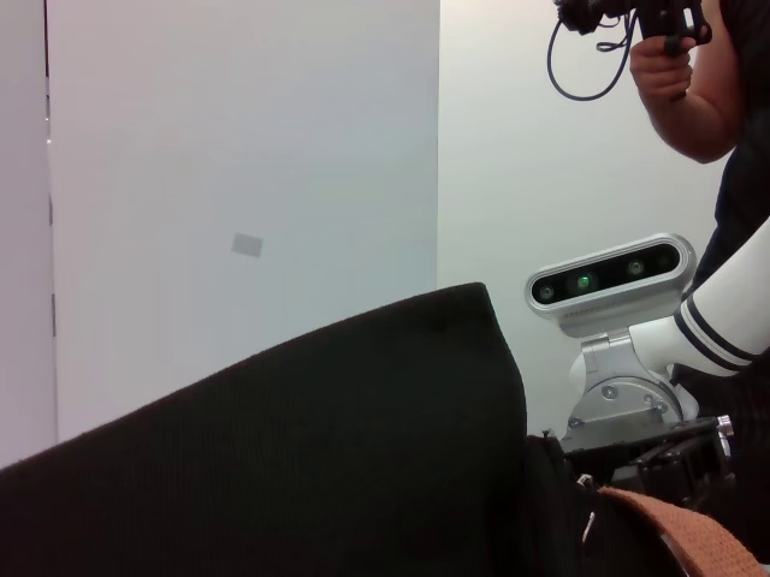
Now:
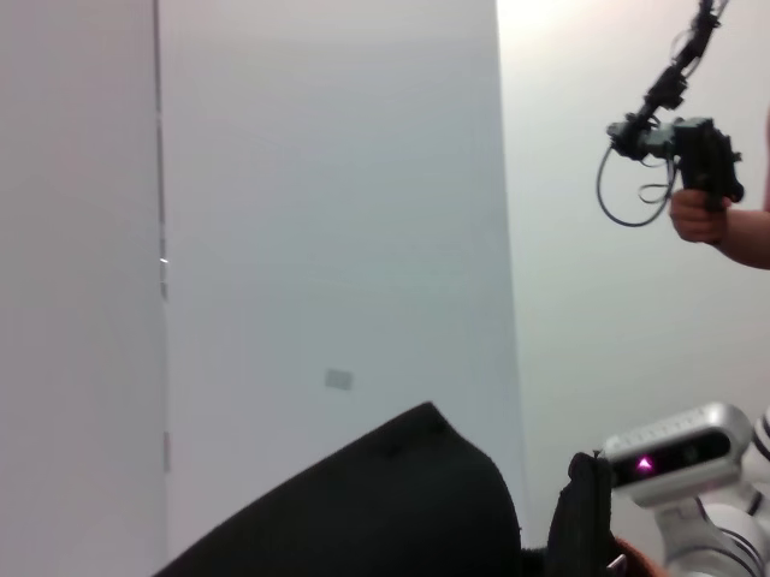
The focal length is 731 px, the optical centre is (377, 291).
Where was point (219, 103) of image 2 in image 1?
out of view
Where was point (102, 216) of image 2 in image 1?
out of view
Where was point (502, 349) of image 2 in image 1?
[421, 219]
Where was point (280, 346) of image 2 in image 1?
[182, 207]
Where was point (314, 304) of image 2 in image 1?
[220, 162]
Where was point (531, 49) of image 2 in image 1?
out of view
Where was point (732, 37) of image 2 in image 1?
out of view
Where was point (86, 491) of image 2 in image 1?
out of view
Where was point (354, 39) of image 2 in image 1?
out of view
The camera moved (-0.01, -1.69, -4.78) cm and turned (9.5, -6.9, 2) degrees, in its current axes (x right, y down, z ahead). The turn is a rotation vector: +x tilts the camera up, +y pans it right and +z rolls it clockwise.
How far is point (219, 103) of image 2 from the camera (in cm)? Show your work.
In image 1: out of view, so can't triangulate
Depth ≈ 86.0 cm
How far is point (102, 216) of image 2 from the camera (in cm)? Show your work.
In image 1: out of view, so can't triangulate
Depth ≈ 73.4 cm
